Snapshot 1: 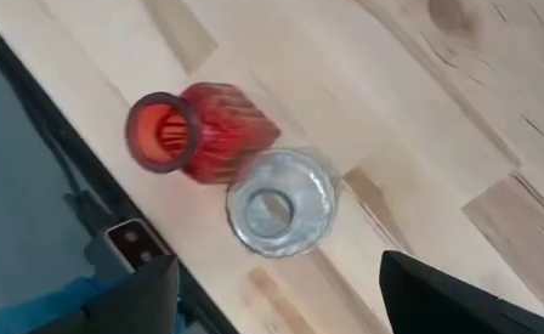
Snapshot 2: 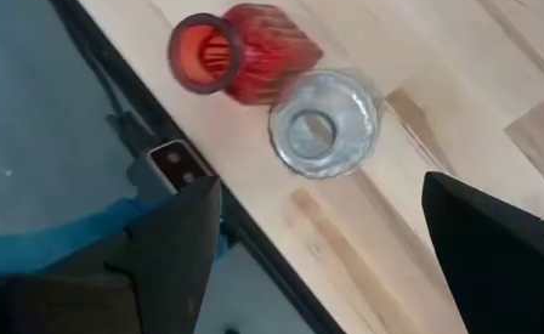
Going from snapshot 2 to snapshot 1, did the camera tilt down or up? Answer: Up.
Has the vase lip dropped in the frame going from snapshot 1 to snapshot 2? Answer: No.
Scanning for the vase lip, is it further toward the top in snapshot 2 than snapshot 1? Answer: Yes.
